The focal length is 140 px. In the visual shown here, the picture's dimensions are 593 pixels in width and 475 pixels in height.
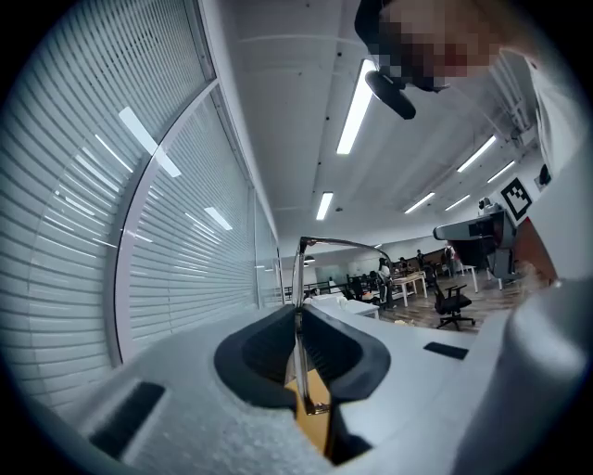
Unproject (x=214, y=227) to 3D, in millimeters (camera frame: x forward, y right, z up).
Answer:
(609, -385, 43)

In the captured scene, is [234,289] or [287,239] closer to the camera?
[234,289]

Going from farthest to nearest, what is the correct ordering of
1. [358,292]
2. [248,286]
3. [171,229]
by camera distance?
[358,292], [248,286], [171,229]

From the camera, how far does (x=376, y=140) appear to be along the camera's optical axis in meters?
2.356

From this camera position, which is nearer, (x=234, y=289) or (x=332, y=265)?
(x=234, y=289)

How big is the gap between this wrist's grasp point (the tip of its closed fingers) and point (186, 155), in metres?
0.607

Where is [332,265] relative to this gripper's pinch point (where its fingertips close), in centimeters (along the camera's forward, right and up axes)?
(491.9, 134.1, -102.3)

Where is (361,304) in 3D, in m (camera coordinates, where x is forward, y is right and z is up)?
(2.123, 1.128, -1.162)

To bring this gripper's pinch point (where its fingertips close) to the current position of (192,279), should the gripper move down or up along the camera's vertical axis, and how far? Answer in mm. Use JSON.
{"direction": "down", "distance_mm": 92}

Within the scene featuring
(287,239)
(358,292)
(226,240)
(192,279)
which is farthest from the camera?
(287,239)

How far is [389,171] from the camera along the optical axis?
3.207 m

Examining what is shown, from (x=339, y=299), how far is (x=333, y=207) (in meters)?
3.443

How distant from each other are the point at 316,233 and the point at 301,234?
51.8 cm

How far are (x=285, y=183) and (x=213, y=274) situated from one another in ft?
10.783

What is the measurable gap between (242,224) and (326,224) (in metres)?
4.089

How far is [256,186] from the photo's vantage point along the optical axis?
1605 mm

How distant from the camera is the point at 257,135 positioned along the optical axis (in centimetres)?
211.4

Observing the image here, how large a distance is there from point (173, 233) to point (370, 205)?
5628 millimetres

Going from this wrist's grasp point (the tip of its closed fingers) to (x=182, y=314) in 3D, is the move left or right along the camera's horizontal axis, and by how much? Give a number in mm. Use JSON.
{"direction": "left", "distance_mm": 342}

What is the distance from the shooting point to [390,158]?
277.3 cm

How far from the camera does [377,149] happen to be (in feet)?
8.477

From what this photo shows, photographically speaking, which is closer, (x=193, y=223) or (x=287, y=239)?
(x=193, y=223)

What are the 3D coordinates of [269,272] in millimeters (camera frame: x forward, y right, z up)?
(1978, -386, -517)

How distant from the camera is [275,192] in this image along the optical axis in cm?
376.8

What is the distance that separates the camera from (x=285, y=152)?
8.373 feet

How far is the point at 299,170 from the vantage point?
120.67 inches

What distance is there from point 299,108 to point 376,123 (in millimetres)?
1493
